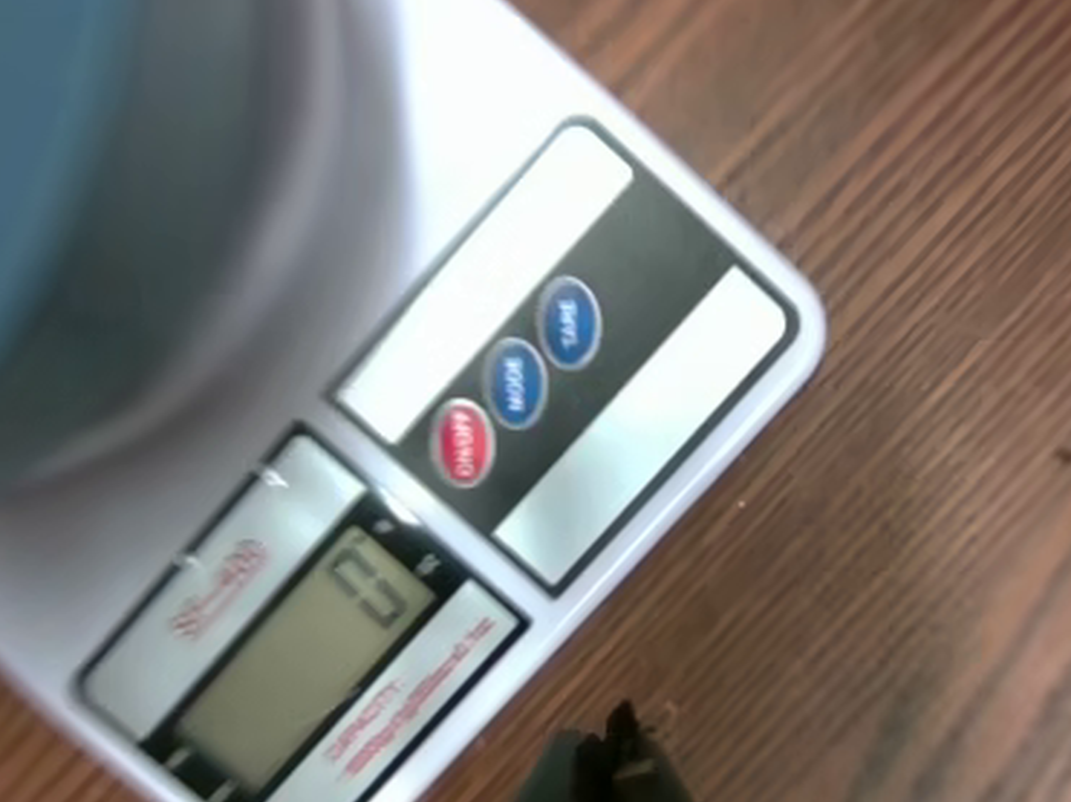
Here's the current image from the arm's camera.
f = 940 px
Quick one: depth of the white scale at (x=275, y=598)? 17.0 centimetres.
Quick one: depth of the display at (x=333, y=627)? 17.1 centimetres.
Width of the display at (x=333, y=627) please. 2.1 centimetres.
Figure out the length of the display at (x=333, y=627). 5.2 centimetres.
